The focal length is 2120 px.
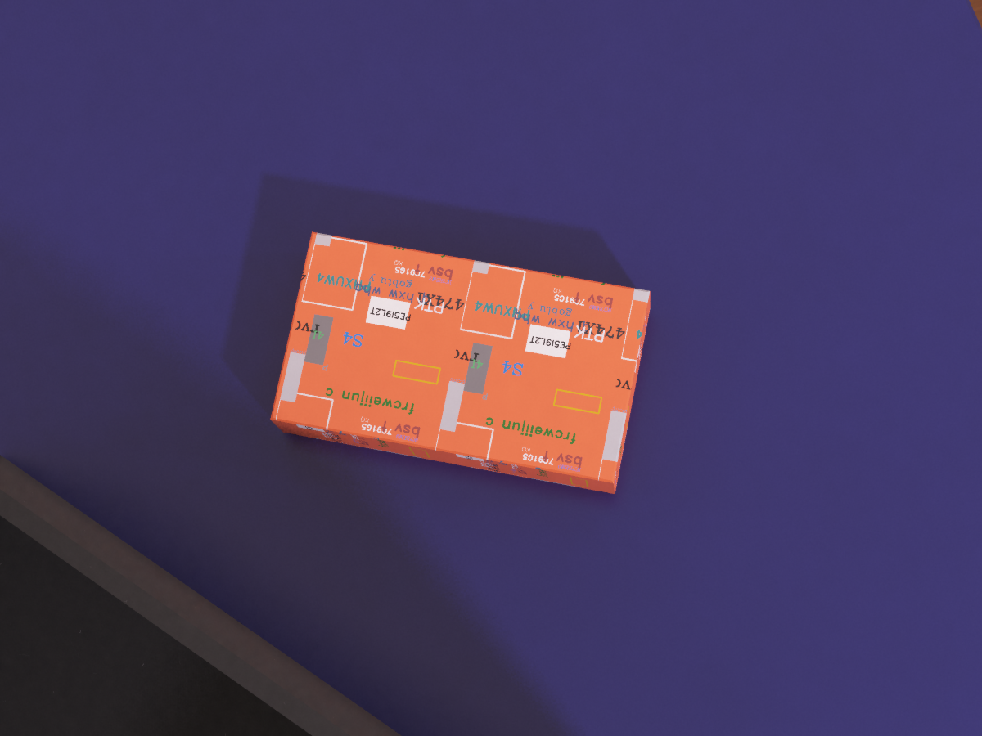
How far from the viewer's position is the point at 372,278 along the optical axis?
2.841ft

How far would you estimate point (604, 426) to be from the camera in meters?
0.85

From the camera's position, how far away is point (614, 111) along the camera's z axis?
906 millimetres

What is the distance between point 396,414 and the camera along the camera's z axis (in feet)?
2.80

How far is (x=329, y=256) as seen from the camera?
86.9cm

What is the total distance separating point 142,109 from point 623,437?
256mm

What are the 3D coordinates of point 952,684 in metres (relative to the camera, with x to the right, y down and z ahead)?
(0.184, 0.127, 0.846)

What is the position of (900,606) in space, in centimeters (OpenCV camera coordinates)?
(16.5, 9.6, 85.4)

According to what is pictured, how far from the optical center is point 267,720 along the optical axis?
0.86m

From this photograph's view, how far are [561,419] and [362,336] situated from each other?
8.8 cm

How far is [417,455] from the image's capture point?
874mm

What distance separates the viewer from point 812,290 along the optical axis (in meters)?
0.88

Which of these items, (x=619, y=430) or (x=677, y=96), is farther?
(x=677, y=96)

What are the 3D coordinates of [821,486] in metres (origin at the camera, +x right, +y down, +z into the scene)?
(0.135, 0.049, 0.866)

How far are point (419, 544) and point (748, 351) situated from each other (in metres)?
0.16

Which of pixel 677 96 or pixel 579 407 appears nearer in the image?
pixel 579 407

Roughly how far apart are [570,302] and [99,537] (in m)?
0.21

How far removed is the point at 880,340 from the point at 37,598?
364 mm

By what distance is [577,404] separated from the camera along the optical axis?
2.785ft

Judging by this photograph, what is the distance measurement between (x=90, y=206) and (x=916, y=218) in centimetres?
35.2
